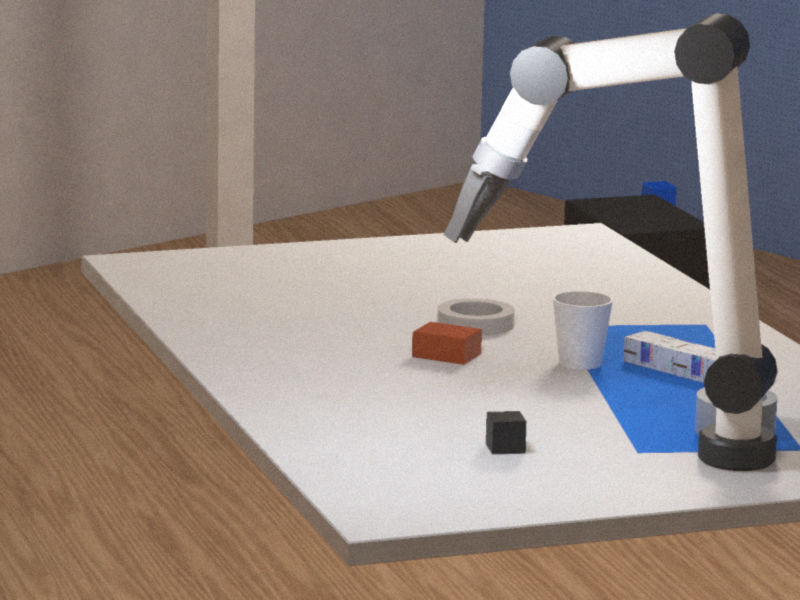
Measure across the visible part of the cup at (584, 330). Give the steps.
Real size ≈ 6.9 cm
Edge pixels: (556, 330), (607, 330)
Size in pixels = 607 − 556 = 51 px
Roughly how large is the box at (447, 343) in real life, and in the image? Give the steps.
Real size ≈ 9.7 cm
Edge pixels: (412, 338), (481, 348)
Size in pixels = √((481 − 412)² + (348 − 338)²) = 70 px
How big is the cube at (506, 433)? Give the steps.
Real size ≈ 5.3 cm
Edge pixels: (506, 411), (506, 453)
Size in pixels = 453 − 411 = 42 px
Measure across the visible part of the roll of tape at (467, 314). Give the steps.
Real size ≈ 11.0 cm
Edge pixels: (437, 312), (514, 319)
Size in pixels = √((514 − 437)² + (319 − 312)²) = 77 px
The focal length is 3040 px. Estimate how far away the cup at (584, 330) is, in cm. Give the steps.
Distance from the camera = focal length × real size / size in pixels = 3040 × 6.9 / 51 = 411.3 cm
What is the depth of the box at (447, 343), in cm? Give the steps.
Distance from the camera = focal length × real size / size in pixels = 3040 × 9.7 / 70 = 421.3 cm
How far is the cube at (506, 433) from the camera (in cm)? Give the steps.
Distance from the camera = focal length × real size / size in pixels = 3040 × 5.3 / 42 = 383.6 cm
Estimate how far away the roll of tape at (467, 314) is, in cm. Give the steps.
Distance from the camera = focal length × real size / size in pixels = 3040 × 11.0 / 77 = 434.3 cm
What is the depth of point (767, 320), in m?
7.206
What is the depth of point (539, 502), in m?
3.584
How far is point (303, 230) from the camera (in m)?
7.956
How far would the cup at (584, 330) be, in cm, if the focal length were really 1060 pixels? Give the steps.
Distance from the camera = focal length × real size / size in pixels = 1060 × 6.9 / 51 = 143.4 cm
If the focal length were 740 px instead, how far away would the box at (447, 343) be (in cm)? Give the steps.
Distance from the camera = focal length × real size / size in pixels = 740 × 9.7 / 70 = 102.5 cm
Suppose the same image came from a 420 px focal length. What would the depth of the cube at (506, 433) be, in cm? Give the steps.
Distance from the camera = focal length × real size / size in pixels = 420 × 5.3 / 42 = 53.0 cm
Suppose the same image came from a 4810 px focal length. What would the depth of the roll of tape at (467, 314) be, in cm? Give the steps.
Distance from the camera = focal length × real size / size in pixels = 4810 × 11.0 / 77 = 687.1 cm
